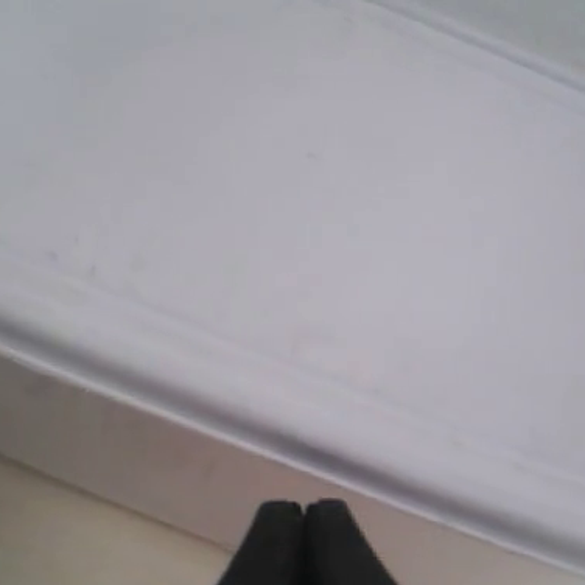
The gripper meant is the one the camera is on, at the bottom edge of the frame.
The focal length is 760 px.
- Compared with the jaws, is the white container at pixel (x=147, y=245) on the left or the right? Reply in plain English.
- In the photo, the white container at pixel (x=147, y=245) is found to the left of the gripper.
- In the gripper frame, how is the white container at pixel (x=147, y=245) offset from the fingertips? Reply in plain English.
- Using the gripper's own axes, the move from the fingertips to the white container at pixel (x=147, y=245) is 1.2 inches to the left, 1.5 inches up and 2.1 inches forward.
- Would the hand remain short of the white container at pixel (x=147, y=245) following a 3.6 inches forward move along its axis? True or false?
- false
